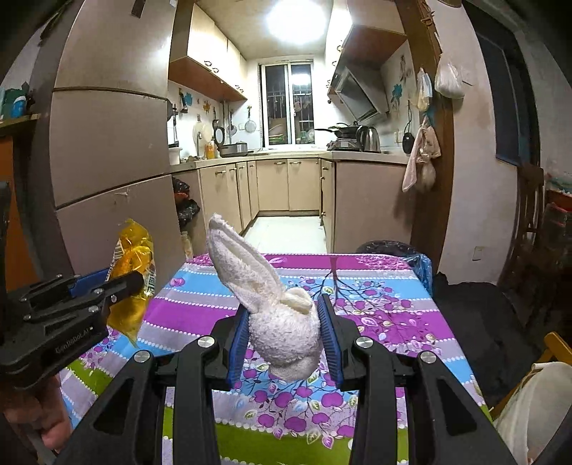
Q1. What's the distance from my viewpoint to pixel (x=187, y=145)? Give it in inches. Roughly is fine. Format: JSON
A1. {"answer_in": 76}

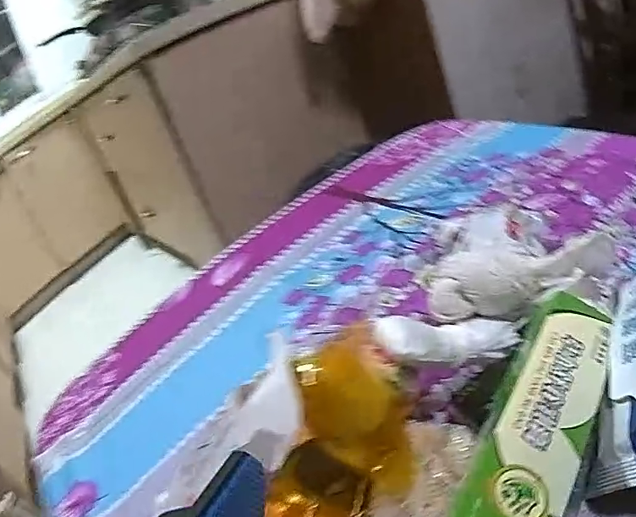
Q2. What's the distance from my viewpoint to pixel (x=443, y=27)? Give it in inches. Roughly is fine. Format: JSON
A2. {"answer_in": 46}

